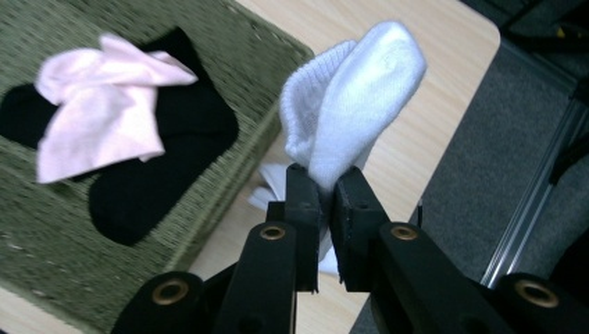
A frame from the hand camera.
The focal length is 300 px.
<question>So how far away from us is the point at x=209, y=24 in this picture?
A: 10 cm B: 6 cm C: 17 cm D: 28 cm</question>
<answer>D</answer>
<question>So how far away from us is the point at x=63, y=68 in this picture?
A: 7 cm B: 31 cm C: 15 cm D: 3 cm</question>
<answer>B</answer>
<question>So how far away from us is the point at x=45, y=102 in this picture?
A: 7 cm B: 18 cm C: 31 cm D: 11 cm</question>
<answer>C</answer>
